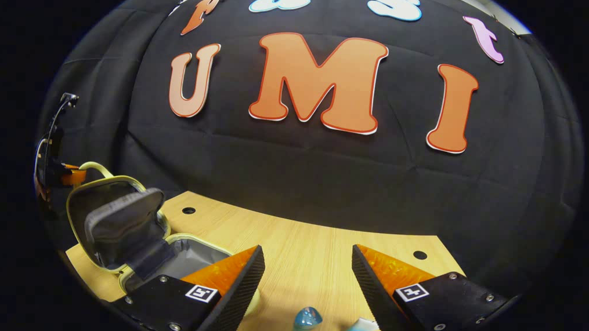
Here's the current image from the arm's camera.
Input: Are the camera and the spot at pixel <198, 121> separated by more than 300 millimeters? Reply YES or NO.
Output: YES
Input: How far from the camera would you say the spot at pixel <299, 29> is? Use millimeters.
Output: About 408 millimeters
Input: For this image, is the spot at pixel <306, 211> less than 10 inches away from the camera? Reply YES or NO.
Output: NO
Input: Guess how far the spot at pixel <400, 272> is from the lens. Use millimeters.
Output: About 84 millimeters
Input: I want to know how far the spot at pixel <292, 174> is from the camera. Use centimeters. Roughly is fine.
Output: About 55 centimeters
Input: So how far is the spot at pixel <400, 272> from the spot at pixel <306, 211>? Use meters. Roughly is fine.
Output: About 0.52 meters
